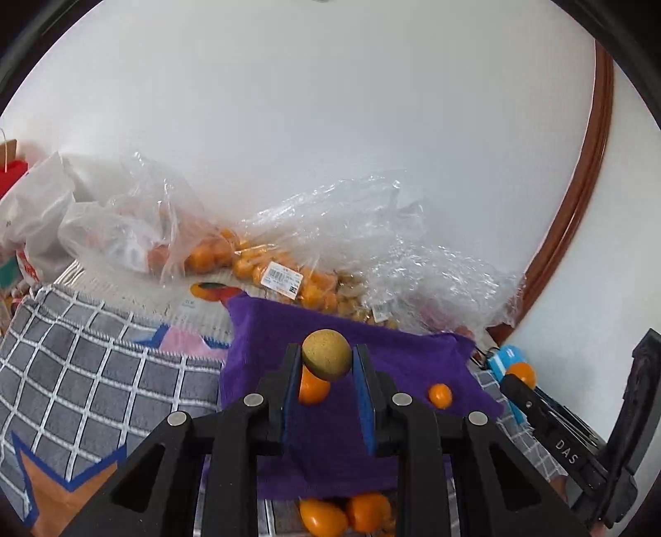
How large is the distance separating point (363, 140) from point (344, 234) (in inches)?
6.34

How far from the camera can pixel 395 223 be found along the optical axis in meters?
0.41

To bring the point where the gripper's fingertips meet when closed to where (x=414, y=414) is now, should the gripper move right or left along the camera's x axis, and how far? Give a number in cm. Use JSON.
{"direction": "right", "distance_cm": 2.7}

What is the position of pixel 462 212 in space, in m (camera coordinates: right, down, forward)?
(0.276, -0.152, 0.446)

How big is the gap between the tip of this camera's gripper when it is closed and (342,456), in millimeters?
141

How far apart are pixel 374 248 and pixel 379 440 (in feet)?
1.16

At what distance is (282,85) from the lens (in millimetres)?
293

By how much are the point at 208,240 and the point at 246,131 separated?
0.18m

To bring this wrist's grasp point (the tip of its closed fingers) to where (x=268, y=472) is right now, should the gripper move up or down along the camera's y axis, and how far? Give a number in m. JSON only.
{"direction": "down", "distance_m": 0.095}

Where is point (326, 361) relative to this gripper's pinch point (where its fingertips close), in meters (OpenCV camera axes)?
(0.000, 0.000, -0.015)

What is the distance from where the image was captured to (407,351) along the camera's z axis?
0.35 meters

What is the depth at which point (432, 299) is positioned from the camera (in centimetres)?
37.2

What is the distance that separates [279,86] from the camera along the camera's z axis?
293 millimetres

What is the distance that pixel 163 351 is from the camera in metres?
0.21

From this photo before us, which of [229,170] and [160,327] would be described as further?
[229,170]

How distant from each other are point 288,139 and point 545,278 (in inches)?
28.37

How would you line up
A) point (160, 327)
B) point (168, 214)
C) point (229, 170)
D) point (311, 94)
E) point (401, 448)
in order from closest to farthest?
point (401, 448) → point (168, 214) → point (160, 327) → point (311, 94) → point (229, 170)

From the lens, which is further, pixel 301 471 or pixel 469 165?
pixel 469 165

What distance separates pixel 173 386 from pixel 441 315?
394mm

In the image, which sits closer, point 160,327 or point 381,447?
point 381,447

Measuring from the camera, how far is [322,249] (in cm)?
37.1

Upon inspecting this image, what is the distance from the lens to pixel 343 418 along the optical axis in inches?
9.30

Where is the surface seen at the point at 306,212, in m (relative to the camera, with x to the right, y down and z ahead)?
(-0.028, -0.104, 0.345)

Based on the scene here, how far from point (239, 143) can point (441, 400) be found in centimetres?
47.1

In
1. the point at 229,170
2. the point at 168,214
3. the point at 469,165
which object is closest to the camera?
the point at 168,214

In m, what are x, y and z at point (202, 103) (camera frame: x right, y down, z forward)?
(-0.195, -0.290, 0.286)

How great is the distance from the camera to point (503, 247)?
506 millimetres
